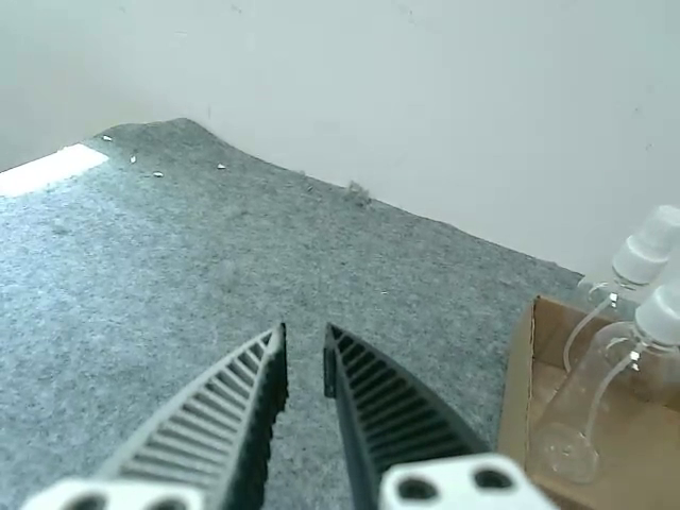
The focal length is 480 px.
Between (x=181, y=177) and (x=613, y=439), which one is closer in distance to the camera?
(x=613, y=439)

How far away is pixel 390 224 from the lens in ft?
1.60

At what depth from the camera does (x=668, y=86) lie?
37.0 cm

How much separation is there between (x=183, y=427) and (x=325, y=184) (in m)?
0.46

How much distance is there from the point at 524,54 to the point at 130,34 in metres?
0.44

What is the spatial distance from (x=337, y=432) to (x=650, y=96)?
0.35 m

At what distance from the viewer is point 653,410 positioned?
32.8cm

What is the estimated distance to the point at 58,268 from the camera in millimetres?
361

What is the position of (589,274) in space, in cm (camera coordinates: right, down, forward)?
(24.3, 1.7, 46.7)

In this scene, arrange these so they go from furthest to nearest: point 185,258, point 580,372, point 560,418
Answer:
1. point 185,258
2. point 560,418
3. point 580,372

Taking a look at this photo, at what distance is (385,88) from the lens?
466 mm

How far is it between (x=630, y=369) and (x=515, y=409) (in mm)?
68

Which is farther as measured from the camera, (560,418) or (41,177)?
(41,177)

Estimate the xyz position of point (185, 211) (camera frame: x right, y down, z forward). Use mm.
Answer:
(-144, -42, 450)

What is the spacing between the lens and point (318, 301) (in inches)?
14.74

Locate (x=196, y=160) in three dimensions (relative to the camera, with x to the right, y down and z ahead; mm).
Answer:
(-158, -106, 533)

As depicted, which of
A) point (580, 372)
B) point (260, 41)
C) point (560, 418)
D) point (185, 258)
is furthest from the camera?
point (260, 41)

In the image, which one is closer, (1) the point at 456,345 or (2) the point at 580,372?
(2) the point at 580,372

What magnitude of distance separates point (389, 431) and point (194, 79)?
0.55 metres

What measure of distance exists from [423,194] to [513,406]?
10.56 inches

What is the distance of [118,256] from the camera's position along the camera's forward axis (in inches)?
15.07

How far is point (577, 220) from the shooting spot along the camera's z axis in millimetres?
448

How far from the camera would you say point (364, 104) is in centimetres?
48.2
